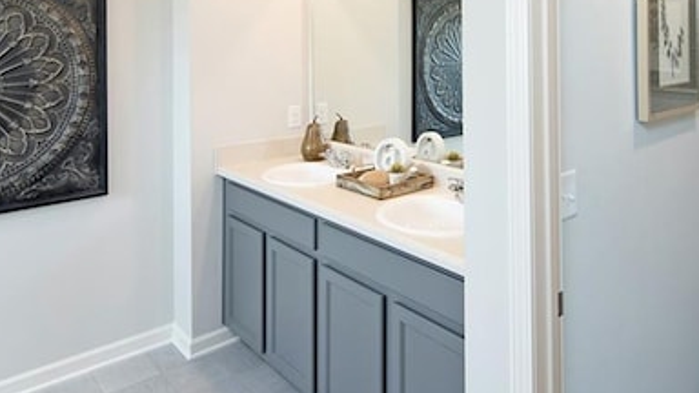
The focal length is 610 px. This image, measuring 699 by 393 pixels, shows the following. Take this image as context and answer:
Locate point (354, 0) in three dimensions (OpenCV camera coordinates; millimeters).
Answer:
(27, -951, 2930)

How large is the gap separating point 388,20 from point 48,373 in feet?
7.19

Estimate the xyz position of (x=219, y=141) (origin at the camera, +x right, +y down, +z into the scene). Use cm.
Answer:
(-62, -27, 295)

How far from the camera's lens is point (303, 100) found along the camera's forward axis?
3.23 meters

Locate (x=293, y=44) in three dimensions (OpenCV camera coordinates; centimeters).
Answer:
(-28, -79, 314)

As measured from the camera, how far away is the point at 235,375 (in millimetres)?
2800

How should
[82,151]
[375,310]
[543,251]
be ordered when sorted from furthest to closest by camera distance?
[82,151] → [375,310] → [543,251]

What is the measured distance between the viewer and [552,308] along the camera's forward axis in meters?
1.28

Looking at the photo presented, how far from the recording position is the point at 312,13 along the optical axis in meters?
3.12

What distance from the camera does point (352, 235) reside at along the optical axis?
2.08 metres

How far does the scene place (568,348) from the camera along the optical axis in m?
1.46

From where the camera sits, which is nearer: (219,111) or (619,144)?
(619,144)

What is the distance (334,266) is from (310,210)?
233mm

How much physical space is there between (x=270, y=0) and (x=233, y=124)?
0.64 meters

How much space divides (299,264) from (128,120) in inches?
44.7

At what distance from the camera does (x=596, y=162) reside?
150 centimetres

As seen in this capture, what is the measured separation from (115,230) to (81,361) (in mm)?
614

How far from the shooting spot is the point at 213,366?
289cm

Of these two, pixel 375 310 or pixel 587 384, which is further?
pixel 375 310

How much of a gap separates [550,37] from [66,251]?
236 cm

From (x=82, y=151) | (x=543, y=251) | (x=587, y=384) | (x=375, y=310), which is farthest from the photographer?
(x=82, y=151)

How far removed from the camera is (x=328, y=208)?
85.7 inches
